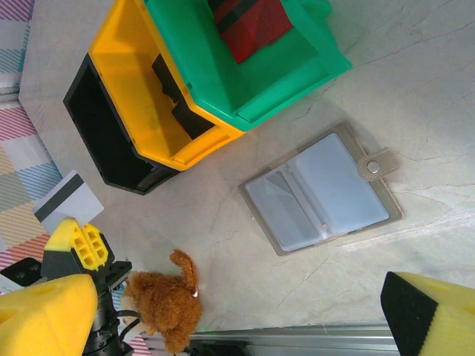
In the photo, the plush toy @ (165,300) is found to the left of the gripper.
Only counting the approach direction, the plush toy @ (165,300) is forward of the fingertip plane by 27.2 cm.
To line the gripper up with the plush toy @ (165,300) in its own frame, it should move 11.5 cm to the left and 31.9 cm down.
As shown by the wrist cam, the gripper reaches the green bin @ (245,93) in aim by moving up.
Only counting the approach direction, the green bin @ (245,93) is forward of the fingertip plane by 24.4 cm.
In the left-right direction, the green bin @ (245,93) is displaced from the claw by 0.9 cm to the right.
